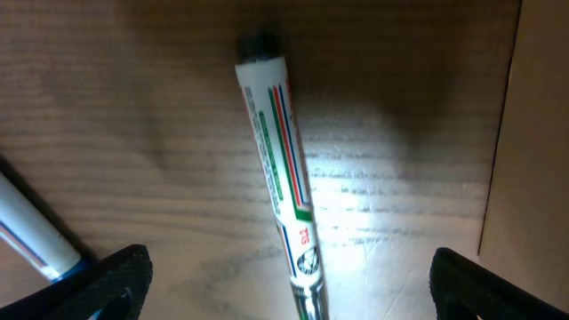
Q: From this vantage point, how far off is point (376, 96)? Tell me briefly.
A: From the viewpoint of this photo, point (376, 96) is 4.0 inches away.
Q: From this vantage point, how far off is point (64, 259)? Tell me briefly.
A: From the viewpoint of this photo, point (64, 259) is 5.1 inches away.
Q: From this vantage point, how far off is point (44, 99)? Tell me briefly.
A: From the viewpoint of this photo, point (44, 99) is 4.3 inches away.
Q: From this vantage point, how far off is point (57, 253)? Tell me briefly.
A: From the viewpoint of this photo, point (57, 253) is 5.0 inches away.
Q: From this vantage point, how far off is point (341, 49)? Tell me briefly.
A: From the viewpoint of this photo, point (341, 49) is 3.7 inches away.
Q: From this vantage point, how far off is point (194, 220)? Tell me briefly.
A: From the viewpoint of this photo, point (194, 220) is 5.1 inches away.
